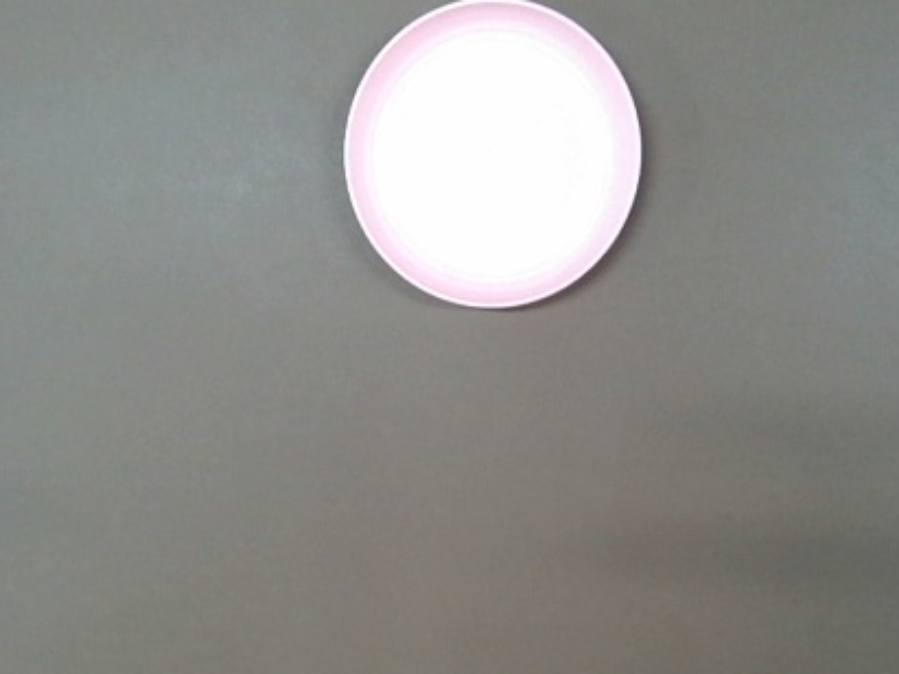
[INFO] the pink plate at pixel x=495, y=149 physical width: 20 centimeters.
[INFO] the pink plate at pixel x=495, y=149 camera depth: 58 centimeters.
